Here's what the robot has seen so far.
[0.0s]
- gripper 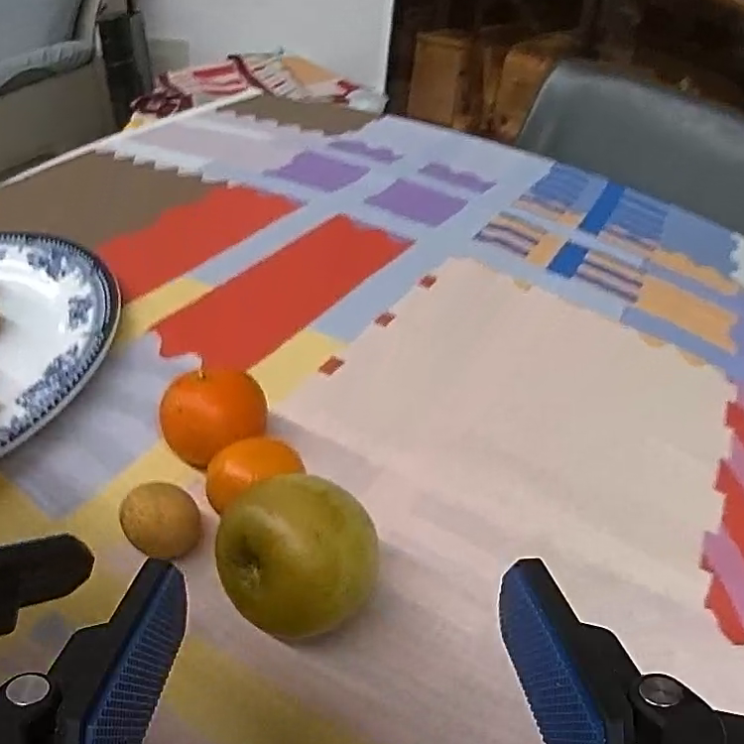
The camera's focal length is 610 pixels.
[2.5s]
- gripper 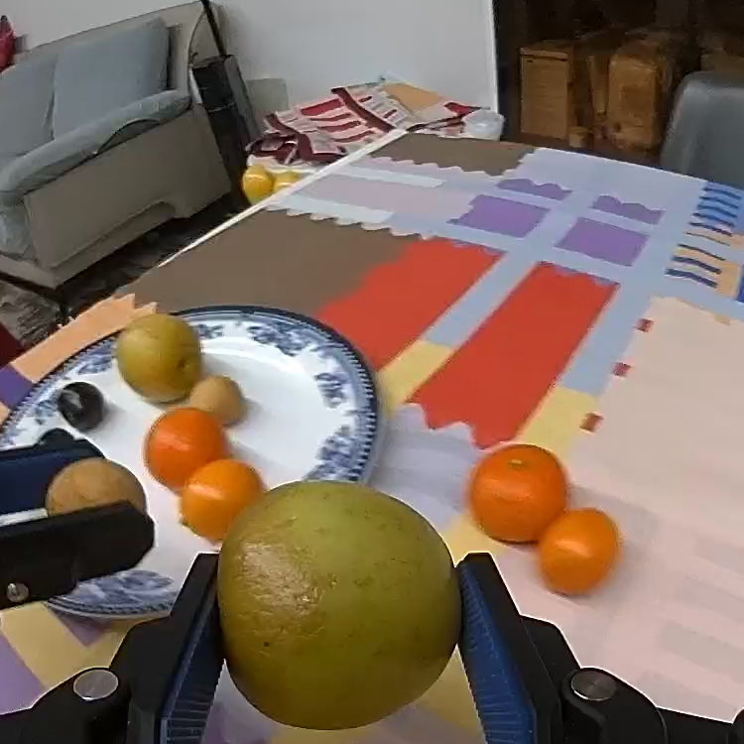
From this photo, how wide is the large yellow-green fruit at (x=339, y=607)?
About 4.2 cm across.
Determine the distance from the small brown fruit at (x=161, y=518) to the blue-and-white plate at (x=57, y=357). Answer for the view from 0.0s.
It comes to 12.0 cm.
